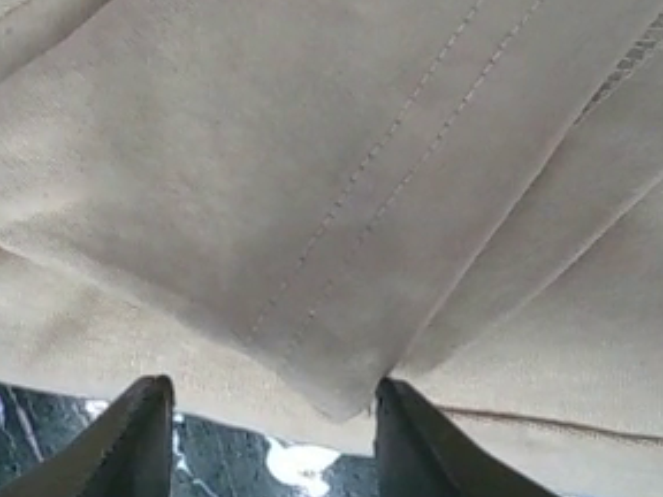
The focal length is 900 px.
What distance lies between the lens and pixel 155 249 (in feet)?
0.533

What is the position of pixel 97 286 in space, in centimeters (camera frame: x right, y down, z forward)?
(-4.6, 0.8, 17.5)

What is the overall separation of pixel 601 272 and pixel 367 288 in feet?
0.125

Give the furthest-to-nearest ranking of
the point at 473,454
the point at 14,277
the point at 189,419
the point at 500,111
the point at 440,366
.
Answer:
the point at 189,419, the point at 14,277, the point at 440,366, the point at 500,111, the point at 473,454

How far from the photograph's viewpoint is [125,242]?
162mm

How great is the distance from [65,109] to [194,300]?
0.041 meters

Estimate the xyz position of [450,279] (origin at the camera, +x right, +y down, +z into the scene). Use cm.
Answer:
(1.9, 0.5, 15.0)

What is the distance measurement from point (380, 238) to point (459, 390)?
0.109 feet

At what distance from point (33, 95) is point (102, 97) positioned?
12 mm

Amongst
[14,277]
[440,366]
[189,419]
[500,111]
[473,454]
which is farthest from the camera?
[189,419]

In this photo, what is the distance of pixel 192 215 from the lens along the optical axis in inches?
6.31

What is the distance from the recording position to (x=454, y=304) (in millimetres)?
152

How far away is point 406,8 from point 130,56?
0.047 metres

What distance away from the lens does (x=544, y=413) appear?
163 mm

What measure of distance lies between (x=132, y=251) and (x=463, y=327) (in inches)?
2.39

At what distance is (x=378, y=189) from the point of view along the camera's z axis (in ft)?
0.490

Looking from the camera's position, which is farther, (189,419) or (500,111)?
(189,419)

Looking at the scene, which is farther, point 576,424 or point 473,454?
point 576,424

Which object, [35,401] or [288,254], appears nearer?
[288,254]

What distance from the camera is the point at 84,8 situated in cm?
15.7

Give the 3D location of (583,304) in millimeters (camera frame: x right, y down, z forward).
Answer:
(41, 9, 148)

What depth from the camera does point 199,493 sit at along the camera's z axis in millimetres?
240

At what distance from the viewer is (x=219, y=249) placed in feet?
0.529
